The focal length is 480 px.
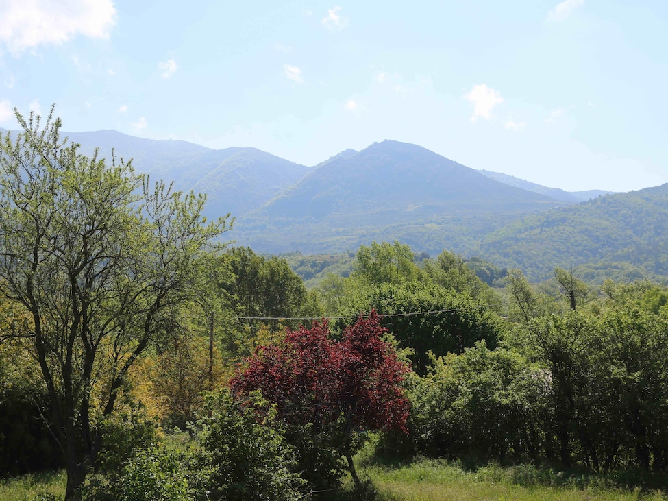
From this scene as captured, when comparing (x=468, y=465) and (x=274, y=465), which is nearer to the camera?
(x=274, y=465)

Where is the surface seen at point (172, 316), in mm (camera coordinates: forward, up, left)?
(11967, -1660, 4058)

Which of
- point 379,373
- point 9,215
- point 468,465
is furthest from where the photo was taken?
point 468,465

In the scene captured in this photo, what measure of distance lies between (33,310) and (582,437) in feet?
48.9

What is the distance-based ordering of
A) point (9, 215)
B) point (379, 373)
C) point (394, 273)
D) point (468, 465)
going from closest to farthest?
point (9, 215), point (379, 373), point (468, 465), point (394, 273)

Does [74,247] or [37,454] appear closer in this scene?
[74,247]

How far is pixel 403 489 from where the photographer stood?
1227 centimetres

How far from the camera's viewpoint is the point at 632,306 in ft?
49.9

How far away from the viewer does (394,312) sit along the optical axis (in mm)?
29247

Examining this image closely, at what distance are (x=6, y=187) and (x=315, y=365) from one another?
8.04 metres

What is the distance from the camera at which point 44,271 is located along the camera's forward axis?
10.3 m

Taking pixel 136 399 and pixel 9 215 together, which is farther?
pixel 136 399

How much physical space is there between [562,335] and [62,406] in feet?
46.1

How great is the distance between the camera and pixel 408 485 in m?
13.1

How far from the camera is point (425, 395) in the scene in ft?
56.8

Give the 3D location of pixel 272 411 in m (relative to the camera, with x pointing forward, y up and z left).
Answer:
(10.41, -3.49, 1.34)

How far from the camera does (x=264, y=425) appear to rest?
10.6m

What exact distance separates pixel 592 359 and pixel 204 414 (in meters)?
10.8

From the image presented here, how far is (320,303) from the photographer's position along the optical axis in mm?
53660

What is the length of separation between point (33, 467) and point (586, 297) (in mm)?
80750

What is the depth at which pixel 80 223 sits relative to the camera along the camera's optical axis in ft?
34.4

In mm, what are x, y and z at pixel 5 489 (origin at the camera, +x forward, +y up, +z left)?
(14009, -7202, 9876)

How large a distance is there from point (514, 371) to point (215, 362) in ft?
52.8
